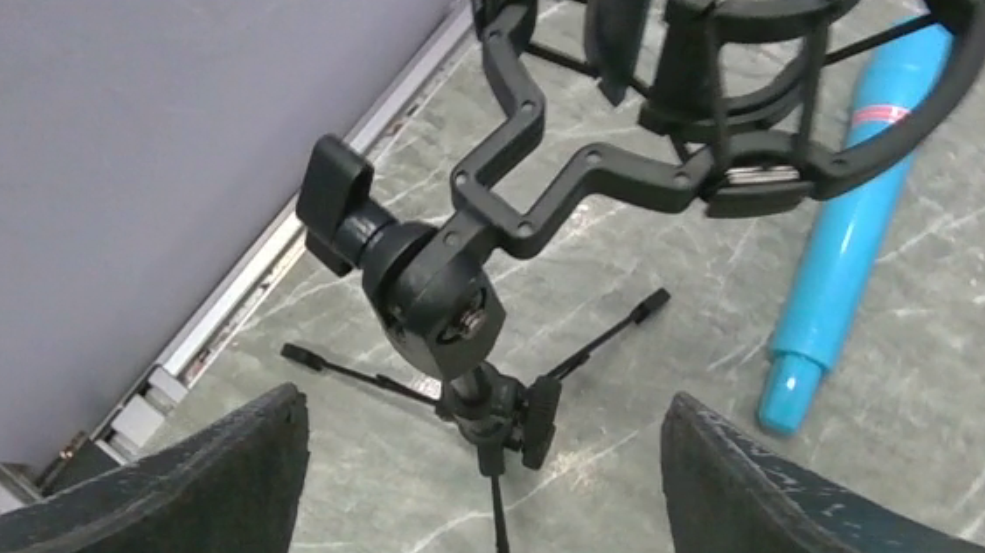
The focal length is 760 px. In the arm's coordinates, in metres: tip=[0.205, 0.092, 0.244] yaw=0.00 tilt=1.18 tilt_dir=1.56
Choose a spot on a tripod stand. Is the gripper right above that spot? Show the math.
Tripod stand: at (443, 286)
Where the gripper would land: (494, 478)
Gap right in the picture ≈ -0.006 m
Gap up in the picture ≈ 0.011 m
Picture right, in the arm's axes = (cos(yaw), sin(yaw)) = (cos(0.00), sin(0.00)) = (1.000, 0.000)
Picture up, in the arm's axes = (-sin(yaw), cos(yaw)) = (0.000, 1.000)
Move = gap right × picture right + gap up × picture up = -0.006 × (1.000, 0.000) + 0.011 × (0.000, 1.000) = (-0.006, 0.011) m
Goal = tip + move = (0.205, 0.092) + (-0.006, 0.011) = (0.199, 0.103) m
Distance to move = √((-0.006)² + 0.011²) = 0.013 m
Lined up (within 0.02 m)? 0.013 < 0.02, so yes
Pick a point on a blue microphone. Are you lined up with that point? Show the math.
Blue microphone: at (833, 275)
Where the gripper would land: (494, 478)
Gap right in the picture ≈ 0.166 m
Gap up in the picture ≈ 0.101 m
Picture right, in the arm's axes = (cos(yaw), sin(yaw)) = (cos(0.00), sin(0.00)) = (1.000, 0.000)
Picture up, in the arm's axes = (-sin(yaw), cos(yaw)) = (0.000, 1.000)
Move = gap right × picture right + gap up × picture up = 0.166 × (1.000, 0.000) + 0.101 × (0.000, 1.000) = (0.166, 0.101) m
Goal = tip + move = (0.205, 0.092) + (0.166, 0.101) = (0.371, 0.193) m
Distance to move = √(0.166² + 0.101²) = 0.194 m
Lined up (within 0.02 m)? 0.194 ≥ 0.02, so no
